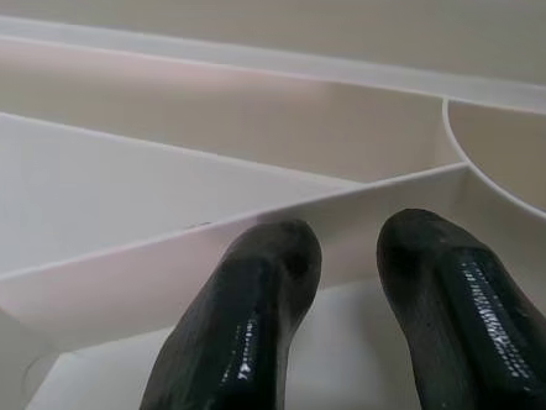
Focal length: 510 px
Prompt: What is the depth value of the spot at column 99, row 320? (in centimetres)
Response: Approx. 11.8 centimetres

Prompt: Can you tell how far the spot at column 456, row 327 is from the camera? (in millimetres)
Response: Approx. 63 millimetres

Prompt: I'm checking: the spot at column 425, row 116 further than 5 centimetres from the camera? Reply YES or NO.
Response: YES

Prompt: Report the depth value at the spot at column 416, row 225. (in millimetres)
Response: Approx. 85 millimetres

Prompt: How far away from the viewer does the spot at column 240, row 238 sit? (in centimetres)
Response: Approx. 9.0 centimetres

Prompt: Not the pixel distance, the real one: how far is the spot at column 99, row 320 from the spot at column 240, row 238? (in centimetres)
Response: Approx. 5.0 centimetres

